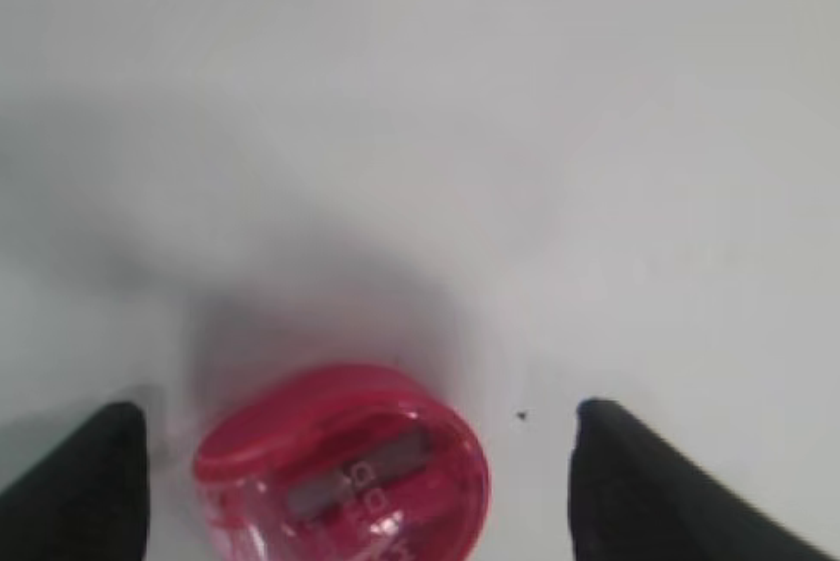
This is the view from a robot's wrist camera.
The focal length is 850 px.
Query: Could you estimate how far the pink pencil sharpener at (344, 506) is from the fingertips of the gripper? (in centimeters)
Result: 0.6 cm
